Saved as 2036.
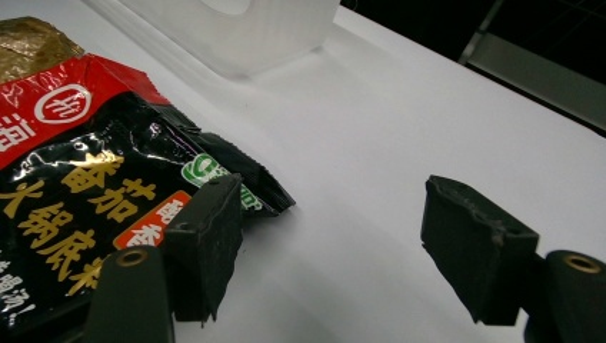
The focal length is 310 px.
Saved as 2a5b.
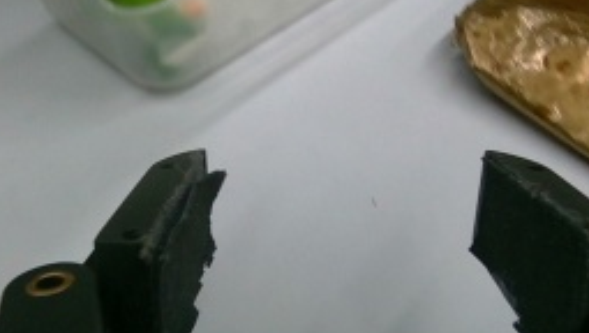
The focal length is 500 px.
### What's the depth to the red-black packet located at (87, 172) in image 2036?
Depth: 0.139 meters.

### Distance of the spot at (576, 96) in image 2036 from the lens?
Approximately 1.466 meters.

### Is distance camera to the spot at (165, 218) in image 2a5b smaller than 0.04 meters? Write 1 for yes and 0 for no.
0

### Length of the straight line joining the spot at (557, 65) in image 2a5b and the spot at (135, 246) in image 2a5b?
Roughly 0.200 meters.

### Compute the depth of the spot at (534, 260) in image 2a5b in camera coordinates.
Its depth is about 0.082 meters.

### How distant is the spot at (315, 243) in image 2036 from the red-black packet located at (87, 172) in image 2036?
My estimate is 0.114 meters.

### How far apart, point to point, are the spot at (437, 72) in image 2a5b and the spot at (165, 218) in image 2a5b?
Estimated: 0.201 meters.

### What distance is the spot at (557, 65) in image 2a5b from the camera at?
Roughly 0.208 meters from the viewpoint.

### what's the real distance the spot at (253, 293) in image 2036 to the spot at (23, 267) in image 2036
I get 0.086 meters.

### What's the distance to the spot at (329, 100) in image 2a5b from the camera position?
It's about 0.241 meters away.

